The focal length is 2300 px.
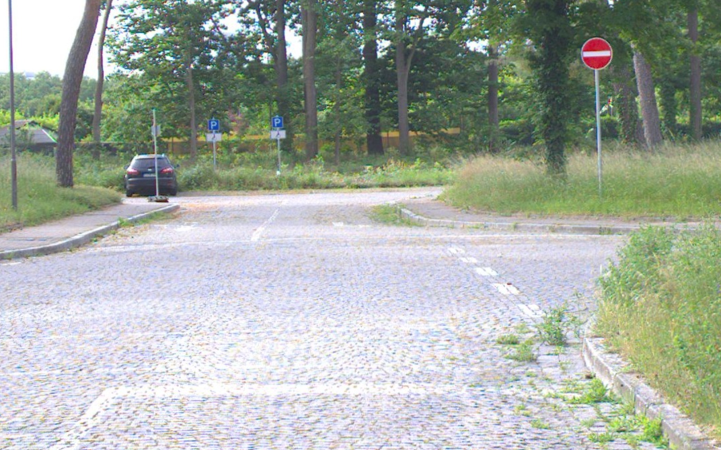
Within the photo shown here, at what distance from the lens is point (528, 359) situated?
16.2 m

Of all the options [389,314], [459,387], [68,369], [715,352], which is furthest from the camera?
[389,314]

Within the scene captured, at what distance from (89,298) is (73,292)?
1253 mm

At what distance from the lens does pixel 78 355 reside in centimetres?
1666

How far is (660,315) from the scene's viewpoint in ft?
50.0

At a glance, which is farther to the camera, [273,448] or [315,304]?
[315,304]

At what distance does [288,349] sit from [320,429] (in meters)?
4.64

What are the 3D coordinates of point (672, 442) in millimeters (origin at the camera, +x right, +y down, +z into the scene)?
(1618, 1121, 11928)

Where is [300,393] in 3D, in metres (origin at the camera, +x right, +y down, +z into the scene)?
(-0.36, 1.01, 14.01)

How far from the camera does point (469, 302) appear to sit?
2135 centimetres

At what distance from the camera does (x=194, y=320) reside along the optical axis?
1949cm

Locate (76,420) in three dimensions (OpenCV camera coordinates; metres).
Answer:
(-1.56, 1.07, 12.72)

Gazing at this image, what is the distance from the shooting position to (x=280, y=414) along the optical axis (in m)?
12.9

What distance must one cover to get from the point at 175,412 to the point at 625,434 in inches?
99.8

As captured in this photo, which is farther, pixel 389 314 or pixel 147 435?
pixel 389 314

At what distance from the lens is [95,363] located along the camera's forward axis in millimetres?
15994

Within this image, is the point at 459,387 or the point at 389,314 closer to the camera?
the point at 459,387

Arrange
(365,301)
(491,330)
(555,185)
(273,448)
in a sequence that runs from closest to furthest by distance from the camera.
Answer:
(273,448) < (491,330) < (365,301) < (555,185)

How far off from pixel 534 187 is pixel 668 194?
247 inches

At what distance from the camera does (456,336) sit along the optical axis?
17760 millimetres

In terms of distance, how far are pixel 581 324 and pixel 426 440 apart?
6.86m

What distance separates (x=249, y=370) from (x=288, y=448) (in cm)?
405

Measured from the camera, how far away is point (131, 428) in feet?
40.2
